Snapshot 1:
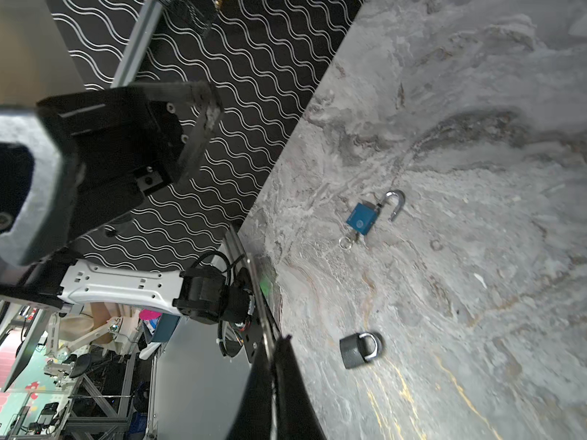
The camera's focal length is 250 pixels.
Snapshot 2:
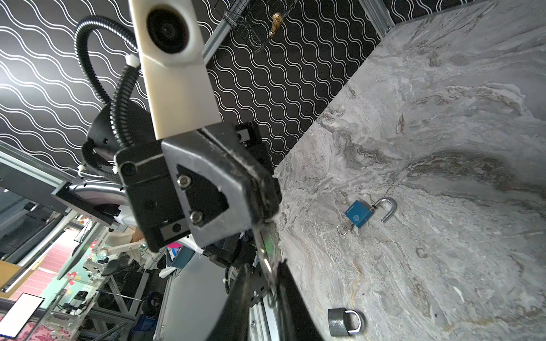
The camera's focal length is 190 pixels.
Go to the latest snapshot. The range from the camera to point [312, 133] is 0.626 m.
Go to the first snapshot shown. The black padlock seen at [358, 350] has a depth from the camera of 0.298 m.
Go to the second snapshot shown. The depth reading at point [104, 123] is 0.166 m.
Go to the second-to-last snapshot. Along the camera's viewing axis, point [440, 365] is 0.247 m out.
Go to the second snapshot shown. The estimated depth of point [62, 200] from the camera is 0.317 m.
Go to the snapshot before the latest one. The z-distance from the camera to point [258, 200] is 0.670 m.
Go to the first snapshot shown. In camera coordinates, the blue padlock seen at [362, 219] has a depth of 0.360 m.
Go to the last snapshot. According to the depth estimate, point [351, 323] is 0.277 m from the camera.
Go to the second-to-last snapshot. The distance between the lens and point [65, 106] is 0.124 m.
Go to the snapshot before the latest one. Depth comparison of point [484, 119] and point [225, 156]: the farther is point [225, 156].
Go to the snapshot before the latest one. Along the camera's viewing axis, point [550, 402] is 0.193 m out.
